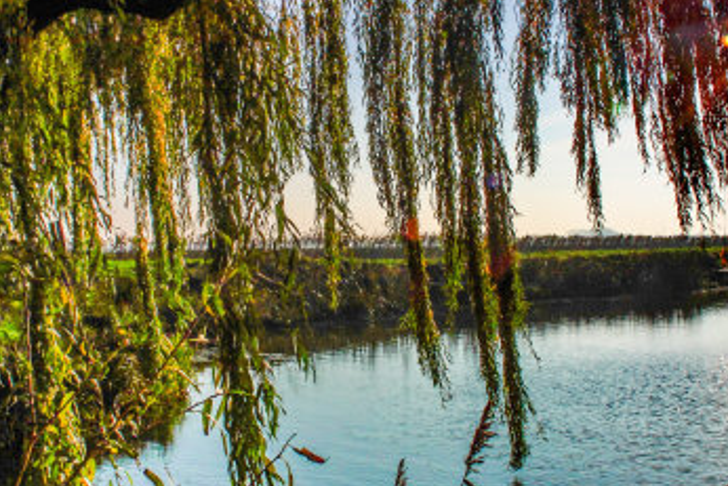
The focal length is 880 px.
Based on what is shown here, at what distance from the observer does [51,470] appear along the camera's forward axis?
256 centimetres

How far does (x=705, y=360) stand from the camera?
1408 cm

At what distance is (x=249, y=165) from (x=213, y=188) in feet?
0.40

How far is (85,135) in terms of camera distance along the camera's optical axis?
3442 millimetres

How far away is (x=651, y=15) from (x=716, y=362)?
12.1 metres

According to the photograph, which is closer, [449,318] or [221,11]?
[221,11]

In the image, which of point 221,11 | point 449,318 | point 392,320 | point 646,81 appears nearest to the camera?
point 221,11

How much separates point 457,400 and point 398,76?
347 inches

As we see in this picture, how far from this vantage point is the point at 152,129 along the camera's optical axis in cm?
324

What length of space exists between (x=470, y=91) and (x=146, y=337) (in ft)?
4.97

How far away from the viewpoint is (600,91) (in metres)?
2.97

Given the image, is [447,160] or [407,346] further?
[407,346]

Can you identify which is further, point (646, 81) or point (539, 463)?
point (539, 463)

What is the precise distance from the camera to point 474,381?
12.5m

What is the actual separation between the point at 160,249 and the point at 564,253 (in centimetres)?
2585

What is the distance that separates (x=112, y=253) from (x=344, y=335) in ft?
48.5

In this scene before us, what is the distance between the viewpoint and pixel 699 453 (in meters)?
8.91

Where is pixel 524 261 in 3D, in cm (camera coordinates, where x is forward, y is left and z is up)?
(2415, -439, -52)

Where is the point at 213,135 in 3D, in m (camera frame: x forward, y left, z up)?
(2.24, 0.38, 0.27)

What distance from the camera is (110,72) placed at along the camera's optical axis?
3002 mm

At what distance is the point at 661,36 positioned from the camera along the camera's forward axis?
2.91m

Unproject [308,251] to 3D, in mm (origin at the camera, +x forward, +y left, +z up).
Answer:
(2491, 157, -24)

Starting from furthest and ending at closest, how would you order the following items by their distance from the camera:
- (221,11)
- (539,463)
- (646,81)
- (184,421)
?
(184,421)
(539,463)
(646,81)
(221,11)
